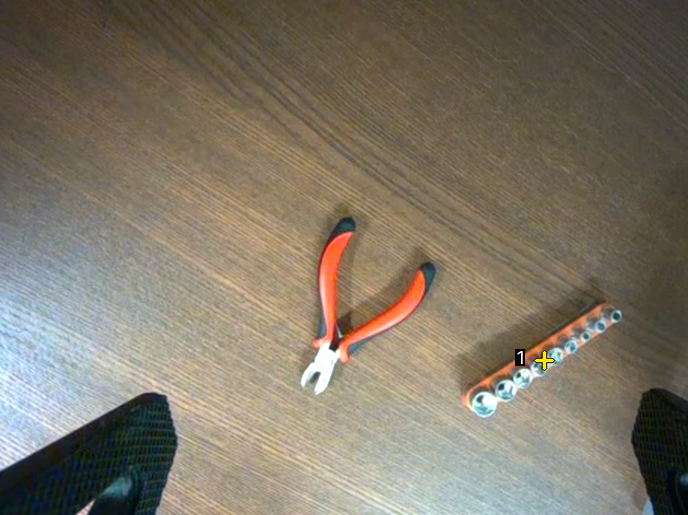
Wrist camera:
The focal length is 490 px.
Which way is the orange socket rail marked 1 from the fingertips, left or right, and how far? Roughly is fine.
9 centimetres right
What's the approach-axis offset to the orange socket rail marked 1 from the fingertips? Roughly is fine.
19 centimetres
